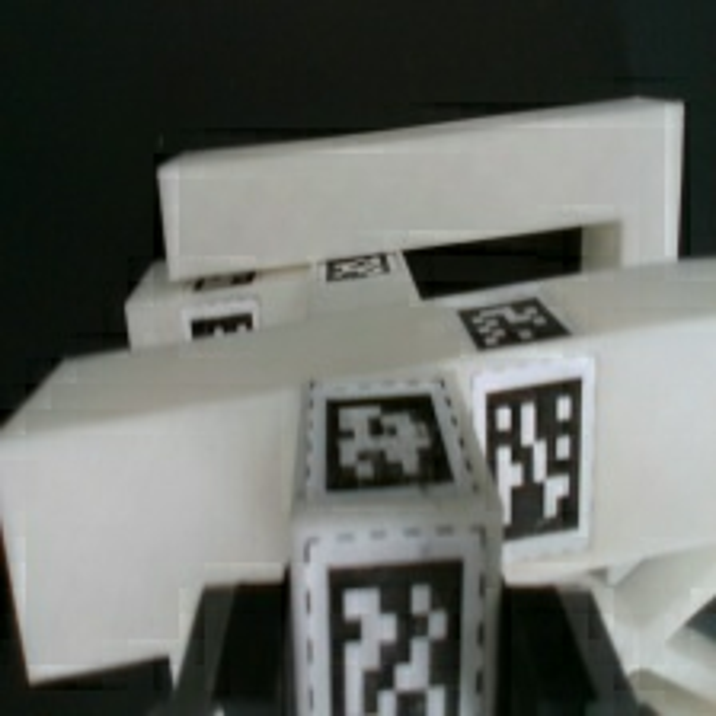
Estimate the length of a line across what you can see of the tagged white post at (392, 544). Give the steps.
Real size ≈ 2.9 cm
Opposite edges: (292, 544), (500, 544)
Size in the image = 500 - 292 = 208 px
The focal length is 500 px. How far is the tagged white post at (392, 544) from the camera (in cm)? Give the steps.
Depth = focal length · real size / size in the image = 500 · 2.9 / 208 = 7.0 cm
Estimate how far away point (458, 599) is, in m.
0.071
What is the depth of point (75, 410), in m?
0.113
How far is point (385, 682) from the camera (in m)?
0.072
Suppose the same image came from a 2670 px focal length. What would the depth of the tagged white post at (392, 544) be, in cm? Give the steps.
Depth = focal length · real size / size in the image = 2670 · 2.9 / 208 = 37.2 cm
